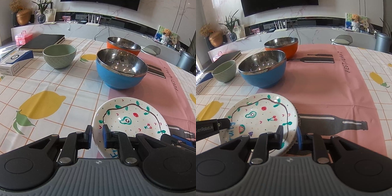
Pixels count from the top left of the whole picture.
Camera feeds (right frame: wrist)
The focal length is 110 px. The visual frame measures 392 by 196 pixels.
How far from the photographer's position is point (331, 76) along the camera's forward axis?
1.007 feet

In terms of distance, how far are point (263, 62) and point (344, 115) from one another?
0.837ft

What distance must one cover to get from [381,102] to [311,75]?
20.9 centimetres

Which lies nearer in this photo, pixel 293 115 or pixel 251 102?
pixel 293 115

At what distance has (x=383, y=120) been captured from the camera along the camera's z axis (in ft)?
0.60

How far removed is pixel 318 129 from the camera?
19.5 centimetres

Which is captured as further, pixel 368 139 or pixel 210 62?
pixel 210 62

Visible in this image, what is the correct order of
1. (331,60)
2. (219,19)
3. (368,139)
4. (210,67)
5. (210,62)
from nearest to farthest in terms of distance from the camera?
(368,139), (331,60), (210,67), (219,19), (210,62)

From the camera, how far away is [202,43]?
1.67m

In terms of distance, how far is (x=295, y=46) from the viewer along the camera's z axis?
37.8cm

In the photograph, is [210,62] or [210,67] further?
[210,62]

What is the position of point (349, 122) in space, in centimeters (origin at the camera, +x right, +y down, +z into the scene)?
(10.6, 4.5, 19.5)

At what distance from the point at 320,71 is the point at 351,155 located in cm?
30.6

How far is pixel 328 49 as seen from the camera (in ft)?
1.52

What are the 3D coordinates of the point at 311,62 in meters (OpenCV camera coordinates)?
(0.061, -0.123, 0.381)

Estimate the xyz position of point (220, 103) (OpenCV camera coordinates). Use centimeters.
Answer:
(-21.1, 1.4, 27.8)

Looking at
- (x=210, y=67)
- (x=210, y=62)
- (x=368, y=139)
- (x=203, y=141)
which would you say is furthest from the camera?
(x=210, y=62)

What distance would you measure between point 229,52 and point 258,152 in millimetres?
2310

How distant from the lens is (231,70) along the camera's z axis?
0.34m

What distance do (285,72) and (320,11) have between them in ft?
5.69

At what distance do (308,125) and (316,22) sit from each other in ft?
6.26

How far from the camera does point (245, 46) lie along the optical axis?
1.72 meters

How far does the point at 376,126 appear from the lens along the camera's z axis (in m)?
0.18
